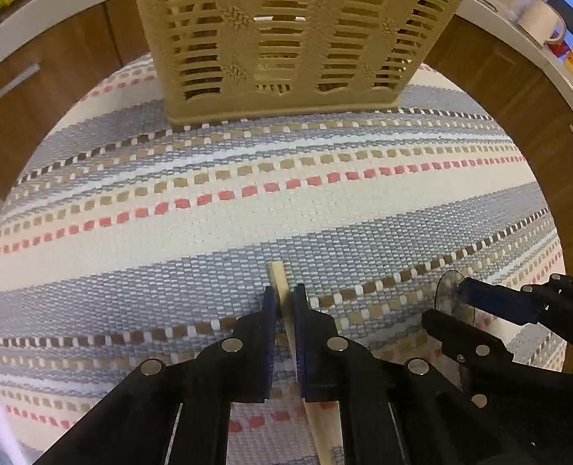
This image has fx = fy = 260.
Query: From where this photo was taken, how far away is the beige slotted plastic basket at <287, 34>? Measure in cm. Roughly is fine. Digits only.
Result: 11
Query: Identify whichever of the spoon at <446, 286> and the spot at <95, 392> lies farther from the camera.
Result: spoon at <446, 286>
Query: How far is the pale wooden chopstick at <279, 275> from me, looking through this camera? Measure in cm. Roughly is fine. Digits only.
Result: 13
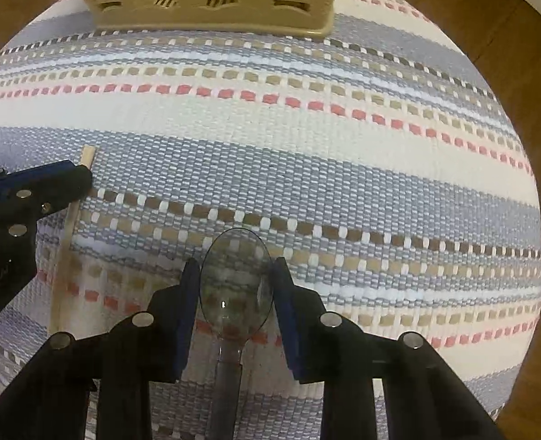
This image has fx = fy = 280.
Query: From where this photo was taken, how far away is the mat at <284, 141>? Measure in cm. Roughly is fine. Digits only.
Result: 14
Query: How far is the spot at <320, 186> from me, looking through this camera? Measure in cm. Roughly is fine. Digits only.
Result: 14
